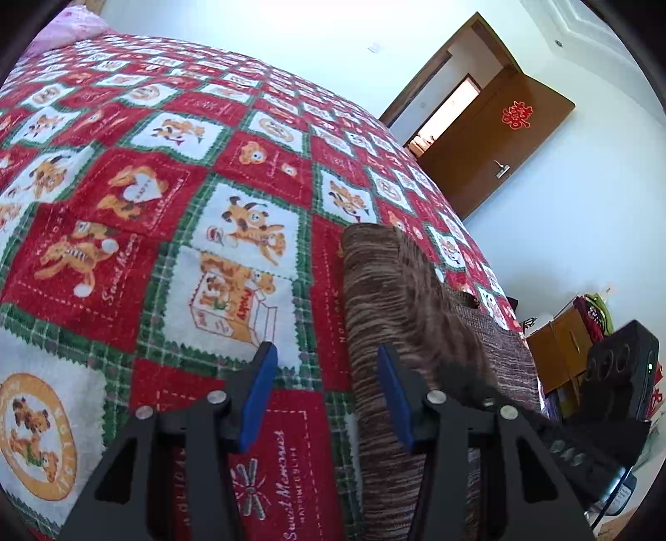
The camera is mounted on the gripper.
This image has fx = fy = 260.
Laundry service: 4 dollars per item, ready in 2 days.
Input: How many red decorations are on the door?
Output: Just one
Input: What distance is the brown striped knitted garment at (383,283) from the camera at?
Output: 16.4 centimetres.
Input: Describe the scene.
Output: A bed with a festive red, white and green patchwork-patterned cover fills much of the view, with a brown striped knitted item lying on it. Black gripper fingers with blue tips reach in from the bottom. Behind the bed are white walls, a brown door standing open and some dark equipment on the right.
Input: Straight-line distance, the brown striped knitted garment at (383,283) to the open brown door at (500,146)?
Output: 239.0 centimetres.
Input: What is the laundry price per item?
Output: The laundry price is 4 dollars per item.
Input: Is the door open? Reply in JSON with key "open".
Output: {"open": true}
